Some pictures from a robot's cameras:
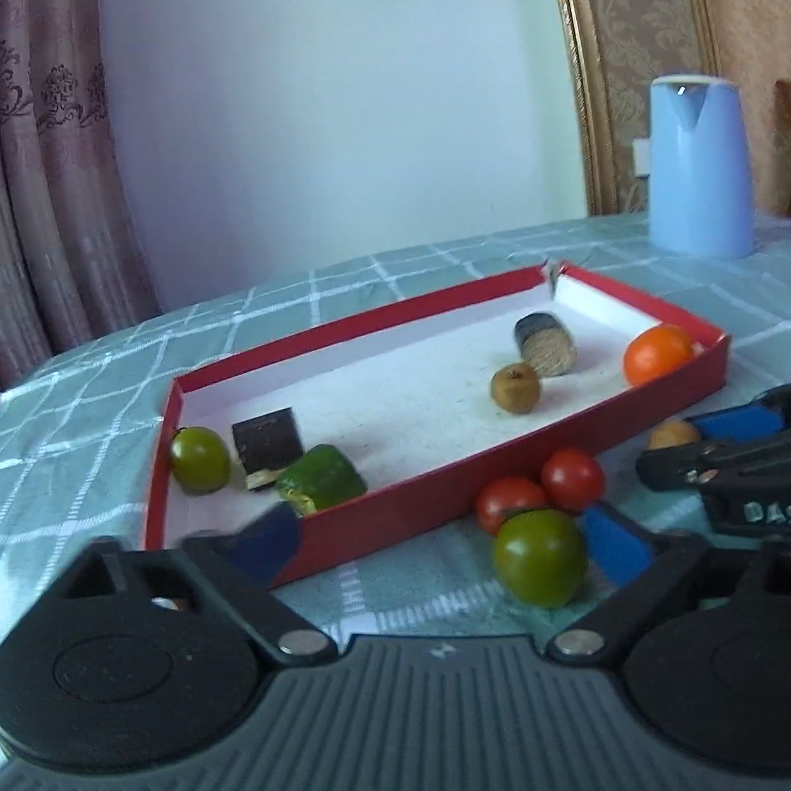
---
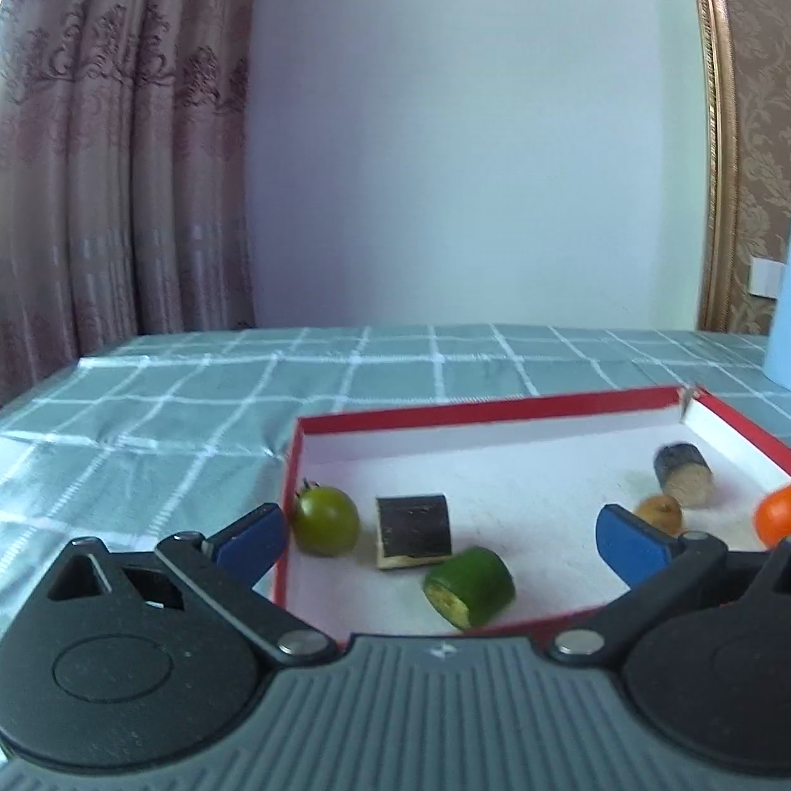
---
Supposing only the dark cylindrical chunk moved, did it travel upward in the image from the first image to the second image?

no

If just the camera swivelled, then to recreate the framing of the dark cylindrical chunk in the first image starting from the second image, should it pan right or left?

right

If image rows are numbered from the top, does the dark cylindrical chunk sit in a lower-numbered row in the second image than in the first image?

no

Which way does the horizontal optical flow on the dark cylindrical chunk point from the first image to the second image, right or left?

right

